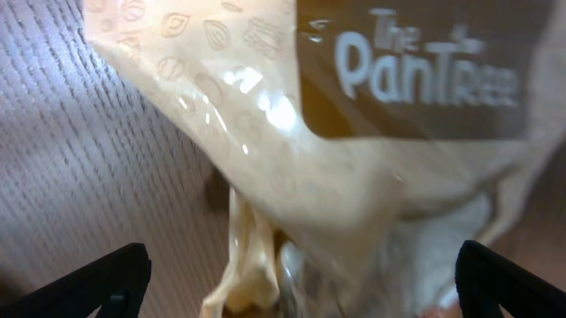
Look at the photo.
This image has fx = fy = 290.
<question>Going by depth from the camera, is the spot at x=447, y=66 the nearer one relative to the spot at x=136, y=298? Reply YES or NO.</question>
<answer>YES</answer>
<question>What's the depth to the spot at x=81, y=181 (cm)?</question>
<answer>approx. 11.0 cm</answer>
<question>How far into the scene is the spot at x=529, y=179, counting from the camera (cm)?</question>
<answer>approx. 11.3 cm</answer>
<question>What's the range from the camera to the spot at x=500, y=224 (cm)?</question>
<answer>approx. 12.1 cm</answer>
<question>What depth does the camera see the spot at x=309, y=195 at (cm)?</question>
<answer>approx. 6.2 cm</answer>
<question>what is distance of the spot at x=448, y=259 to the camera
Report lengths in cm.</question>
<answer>approx. 12.2 cm</answer>
